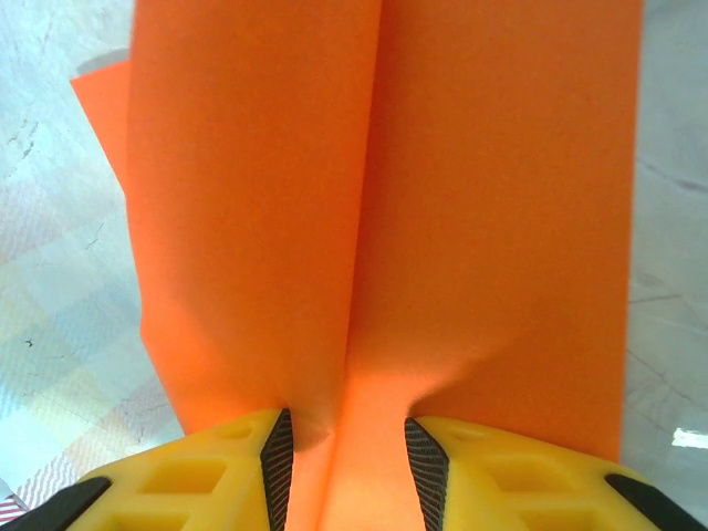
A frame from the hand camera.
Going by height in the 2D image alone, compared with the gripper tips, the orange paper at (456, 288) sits higher.
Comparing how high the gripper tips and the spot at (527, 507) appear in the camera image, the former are higher.
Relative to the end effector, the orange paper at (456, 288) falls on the right.
